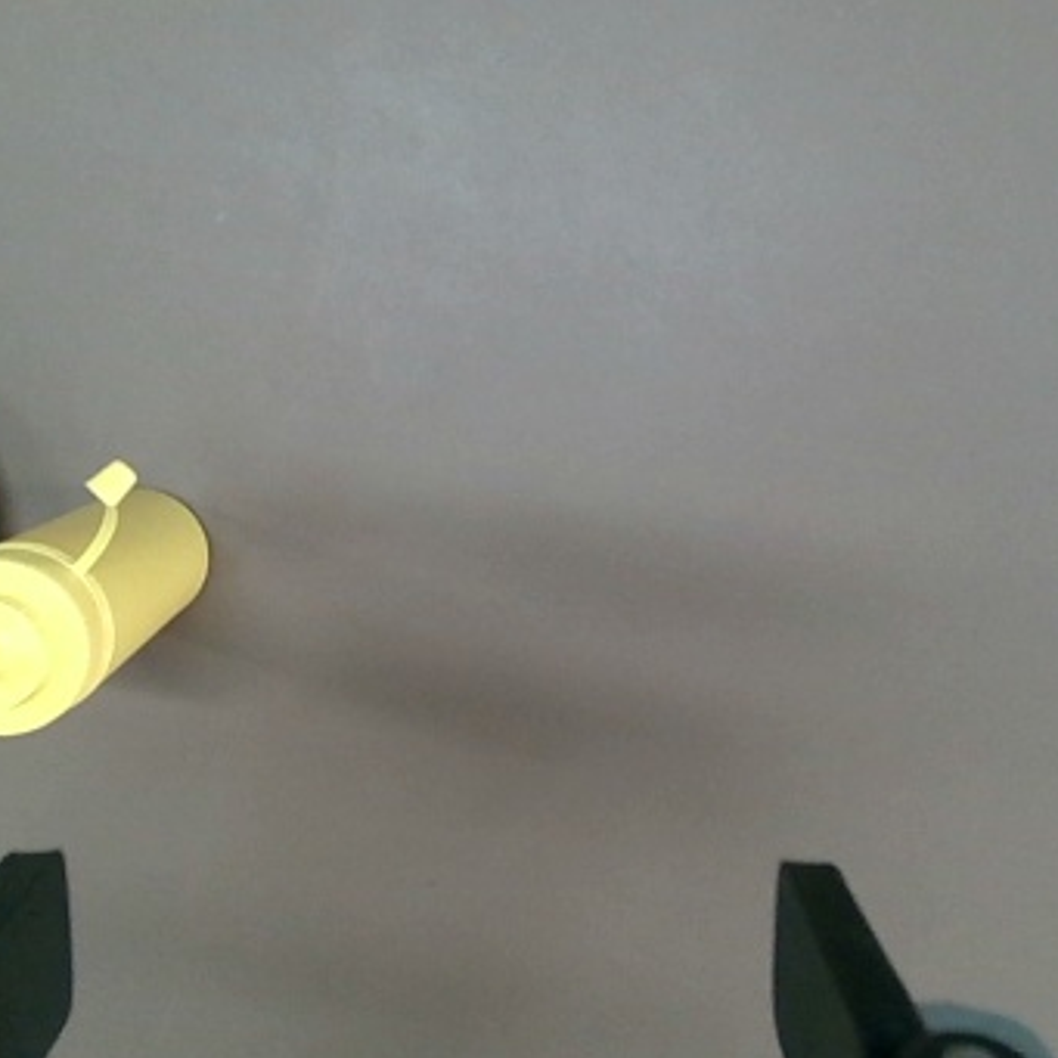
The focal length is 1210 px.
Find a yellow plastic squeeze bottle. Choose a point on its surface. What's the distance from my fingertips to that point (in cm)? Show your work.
Where the fingertips would meet: at (434, 885), depth ≈ 16.4 cm
Yellow plastic squeeze bottle: at (20, 631), depth ≈ 39.0 cm
Forward = object depth - fingertip depth = 39.0 - 16.4 = 22.6 cm
Right of the fingertips ≈ -15.0 cm
Down from the fingertips ≈ 0.0 cm
Total distance = sqrt(forward^2 + right^2 + down^2) = sqrt(22.6^2 + (-15.0)^2 + 0.0^2) = 27.1 cm
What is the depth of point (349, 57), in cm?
53.8
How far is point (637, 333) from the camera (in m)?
0.55
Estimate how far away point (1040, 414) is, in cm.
55.7
